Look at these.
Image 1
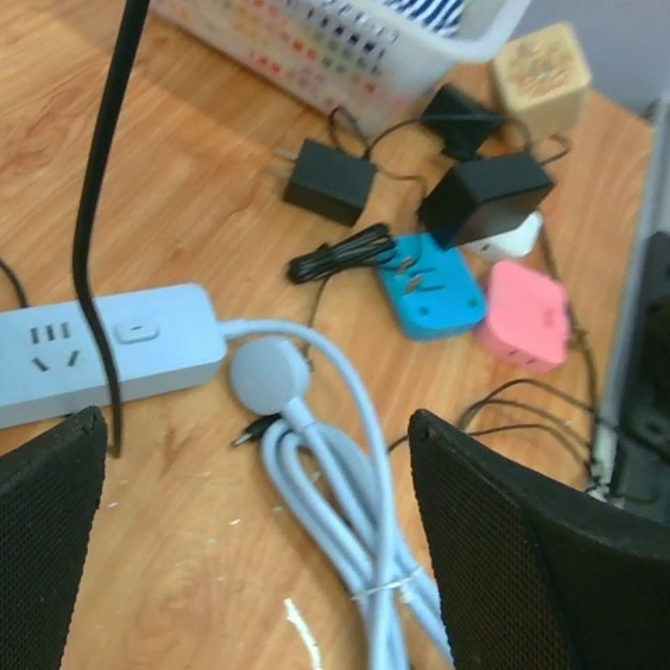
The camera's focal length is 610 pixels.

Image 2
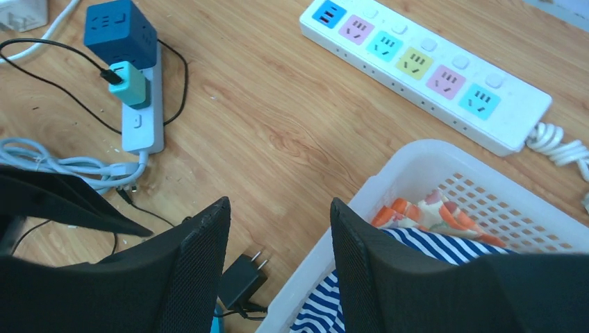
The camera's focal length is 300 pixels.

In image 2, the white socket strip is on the right.
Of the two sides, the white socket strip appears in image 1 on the left.
